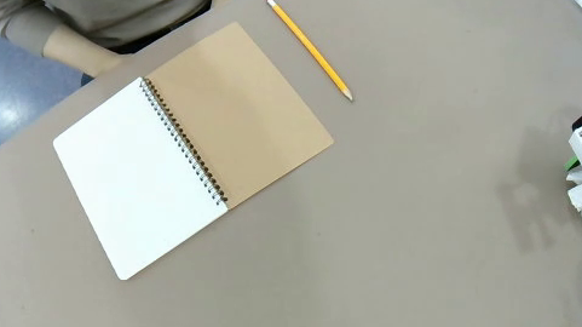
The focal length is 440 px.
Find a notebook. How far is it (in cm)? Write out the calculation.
Pixel: (191, 142)
Edges: (83, 211), (283, 79)
Span in the image = √((283 - 83)² + (211 - 79)²) = 240 px
Real span ≈ 28.0 cm
Depth = focal length · real span / span in the image = 440 · 28.0 / 240 = 51.3 cm
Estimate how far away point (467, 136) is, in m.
0.435
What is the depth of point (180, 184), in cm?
47.8
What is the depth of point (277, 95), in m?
0.484
